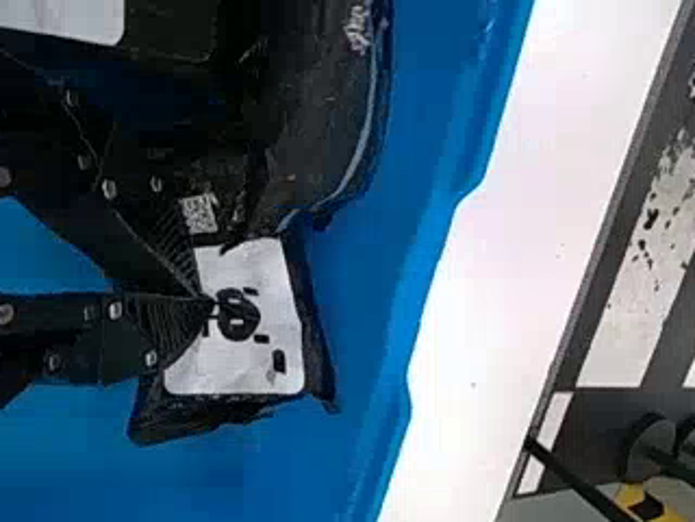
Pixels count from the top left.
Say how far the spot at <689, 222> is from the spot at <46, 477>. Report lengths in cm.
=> approx 200.7 centimeters
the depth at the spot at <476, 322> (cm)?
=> The spot at <476, 322> sits about 29.2 centimeters away.
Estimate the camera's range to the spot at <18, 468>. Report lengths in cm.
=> The depth is 20.2 centimeters.
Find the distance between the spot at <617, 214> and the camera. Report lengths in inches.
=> Estimated at 58.2 inches.
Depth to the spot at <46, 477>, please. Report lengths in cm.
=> Its depth is about 20.7 centimeters.
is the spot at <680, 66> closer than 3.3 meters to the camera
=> yes
